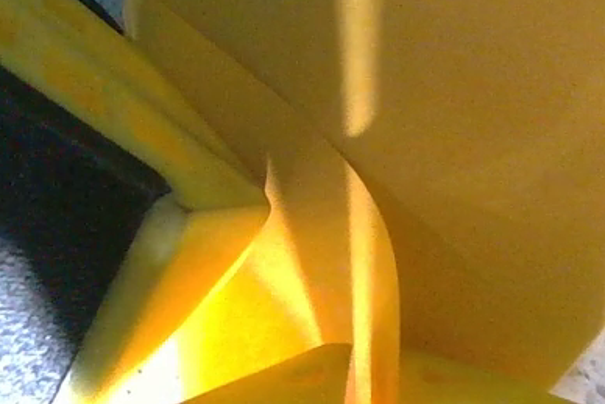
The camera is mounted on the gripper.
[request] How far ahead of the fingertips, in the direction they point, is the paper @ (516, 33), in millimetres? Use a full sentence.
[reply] The axial distance from the jaws to the paper @ (516, 33) is 14 mm.
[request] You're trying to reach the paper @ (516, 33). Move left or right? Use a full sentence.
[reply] For alignment with the paper @ (516, 33), the direction of travel is right.
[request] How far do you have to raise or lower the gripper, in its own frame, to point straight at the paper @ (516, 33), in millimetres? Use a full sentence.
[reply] In gripper coordinates, the vertical correction needed to align with the paper @ (516, 33) is 49 mm up.
